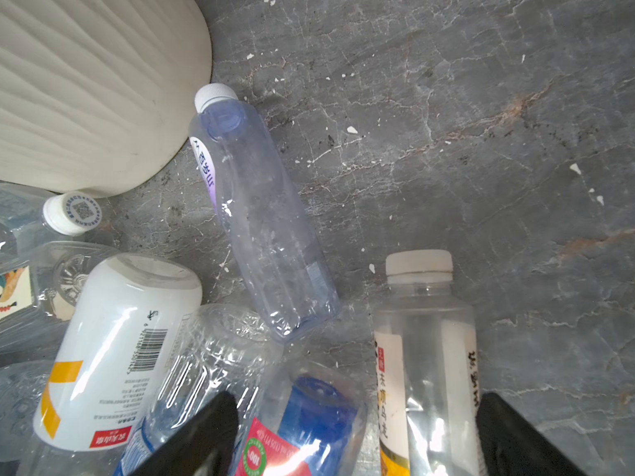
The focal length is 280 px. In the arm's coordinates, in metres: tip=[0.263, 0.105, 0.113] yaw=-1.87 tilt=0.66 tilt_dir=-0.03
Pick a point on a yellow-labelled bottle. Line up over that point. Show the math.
Yellow-labelled bottle: pixel (425, 341)
Where the gripper would land: (377, 361)
Gap right in the image ≈ 0.026 m
Gap up in the image ≈ 0.013 m
Image right, in the arm's axes = (cos(yaw), sin(yaw)) = (cos(-1.87), sin(-1.87)) = (-0.295, -0.956)
Image up, in the arm's axes = (-sin(yaw), cos(yaw)) = (0.956, -0.295)
Move = gap right · image right + gap up · image up = 0.026 · (-0.295, -0.956) + 0.013 · (0.956, -0.295) = (0.005, -0.029) m
Target = tip + move = (0.263, 0.105) + (0.005, -0.029) = (0.268, 0.076) m
Distance to move = √(0.005² + (-0.029)²) = 0.029 m
Lined up to begin with (within 0.02 m)? 0.029 ≥ 0.02, so no
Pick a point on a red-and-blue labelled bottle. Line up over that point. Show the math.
Red-and-blue labelled bottle: pixel (306, 430)
Where the gripper would land: (377, 361)
Gap right in the image ≈ -0.034 m
Gap up in the image ≈ -0.028 m
Image right, in the arm's axes = (cos(yaw), sin(yaw)) = (cos(-1.87), sin(-1.87)) = (-0.295, -0.956)
Image up, in the arm's axes = (-sin(yaw), cos(yaw)) = (0.956, -0.295)
Move = gap right · image right + gap up · image up = -0.034 · (-0.295, -0.956) + (-0.028) · (0.956, -0.295) = (-0.017, 0.041) m
Target = tip + move = (0.263, 0.105) + (-0.017, 0.041) = (0.246, 0.146) m
Distance to move = √((-0.017)² + 0.041²) = 0.044 m
Lined up to begin with (within 0.02 m)? 0.044 ≥ 0.02, so no
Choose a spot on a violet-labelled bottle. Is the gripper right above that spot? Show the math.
Violet-labelled bottle: pixel (259, 204)
Where the gripper would land: (377, 361)
Gap right in the image ≈ -0.074 m
Gap up in the image ≈ 0.088 m
Image right, in the arm's axes = (cos(yaw), sin(yaw)) = (cos(-1.87), sin(-1.87)) = (-0.295, -0.956)
Image up, in the arm's axes = (-sin(yaw), cos(yaw)) = (0.956, -0.295)
Move = gap right · image right + gap up · image up = -0.074 · (-0.295, -0.956) + 0.088 · (0.956, -0.295) = (0.106, 0.045) m
Target = tip + move = (0.263, 0.105) + (0.106, 0.045) = (0.369, 0.150) m
Distance to move = √(0.106² + 0.045²) = 0.115 m
Lined up (within 0.02 m)? 0.115 ≥ 0.02, so no
